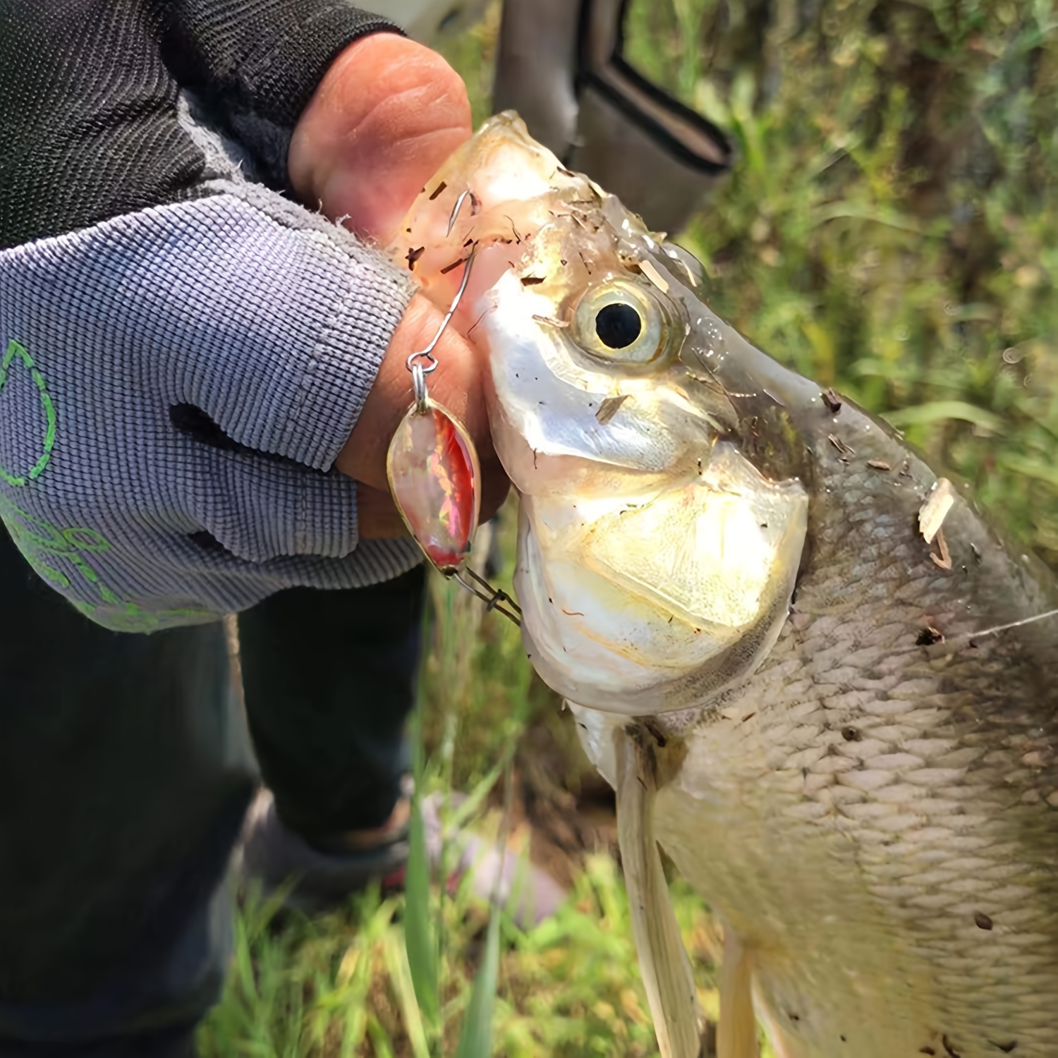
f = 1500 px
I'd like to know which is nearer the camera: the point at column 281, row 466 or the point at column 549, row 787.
the point at column 281, row 466
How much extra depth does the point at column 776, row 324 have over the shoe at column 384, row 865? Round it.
32 cm
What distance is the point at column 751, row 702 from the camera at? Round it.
66 cm
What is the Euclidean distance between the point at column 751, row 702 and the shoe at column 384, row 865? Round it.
55 cm
